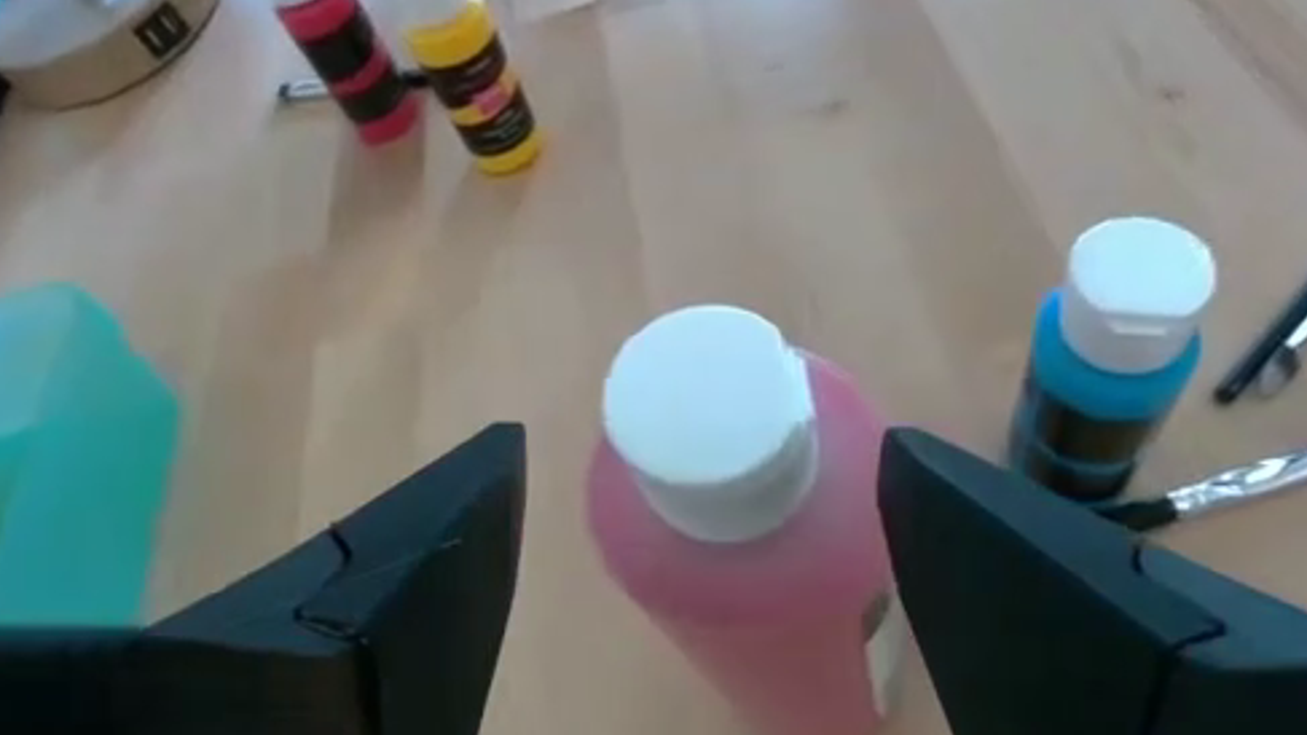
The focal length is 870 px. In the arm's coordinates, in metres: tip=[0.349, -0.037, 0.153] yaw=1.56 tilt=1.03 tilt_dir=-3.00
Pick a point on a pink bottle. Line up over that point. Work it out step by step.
Pink bottle: pixel (734, 519)
Where the gripper would land: (704, 473)
Gap right in the picture ≈ 0.002 m
Gap up in the picture ≈ -0.001 m
Picture right, in the arm's axes = (cos(yaw), sin(yaw)) = (cos(1.56), sin(1.56)) = (0.011, 1.000)
Picture up, in the arm's axes = (-sin(yaw), cos(yaw)) = (-1.000, 0.011)
Move = gap right × picture right + gap up × picture up = 0.002 × (0.011, 1.000) + (-0.001) × (-1.000, 0.011) = (0.001, 0.002) m
Goal = tip + move = (0.349, -0.037) + (0.001, 0.002) = (0.350, -0.035) m
Length of the move = √(0.001² + 0.002²) = 0.002 m
Lined up to begin with (within 0.02 m)? 0.002 < 0.02, so yes
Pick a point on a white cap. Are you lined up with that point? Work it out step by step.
White cap: pixel (704, 401)
Where the gripper would land: (704, 473)
Gap right in the picture ≈ 0.001 m
Gap up in the picture ≈ 0.011 m
Picture right, in the arm's axes = (cos(yaw), sin(yaw)) = (cos(1.56), sin(1.56)) = (0.011, 1.000)
Picture up, in the arm's axes = (-sin(yaw), cos(yaw)) = (-1.000, 0.011)
Move = gap right × picture right + gap up × picture up = 0.001 × (0.011, 1.000) + 0.011 × (-1.000, 0.011) = (-0.011, 0.001) m
Goal = tip + move = (0.349, -0.037) + (-0.011, 0.001) = (0.338, -0.036) m
Length of the move = √((-0.011)² + 0.001²) = 0.011 m
Lined up (within 0.02 m)? 0.011 < 0.02, so yes
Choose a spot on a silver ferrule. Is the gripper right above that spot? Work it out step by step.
Silver ferrule: pixel (1270, 476)
Where the gripper would land: (704, 473)
Gap right in the picture ≈ 0.136 m
Gap up in the picture ≈ 0.058 m
Picture right, in the arm's axes = (cos(yaw), sin(yaw)) = (cos(1.56), sin(1.56)) = (0.011, 1.000)
Picture up, in the arm's axes = (-sin(yaw), cos(yaw)) = (-1.000, 0.011)
Move = gap right × picture right + gap up × picture up = 0.136 × (0.011, 1.000) + 0.058 × (-1.000, 0.011) = (-0.057, 0.137) m
Goal = tip + move = (0.349, -0.037) + (-0.057, 0.137) = (0.292, 0.100) m
Length of the move = √((-0.057)² + 0.137²) = 0.148 m
Lined up (within 0.02 m)? 0.148 ≥ 0.02, so no
